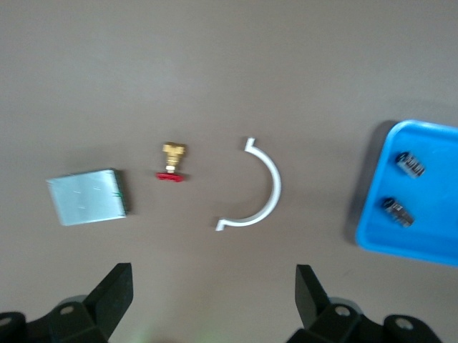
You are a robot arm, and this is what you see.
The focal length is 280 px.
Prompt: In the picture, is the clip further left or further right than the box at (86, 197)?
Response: Right.

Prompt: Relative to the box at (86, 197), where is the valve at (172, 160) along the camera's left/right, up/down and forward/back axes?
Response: Right: 169 millimeters; up: 72 millimeters; back: 12 millimeters.

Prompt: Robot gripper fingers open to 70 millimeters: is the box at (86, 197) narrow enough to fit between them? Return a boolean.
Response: False

